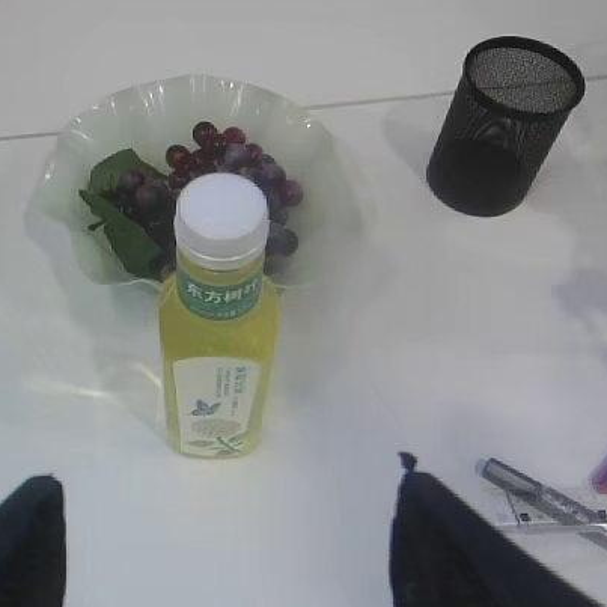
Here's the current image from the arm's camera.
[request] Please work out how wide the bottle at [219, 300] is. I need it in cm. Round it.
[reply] Around 6 cm
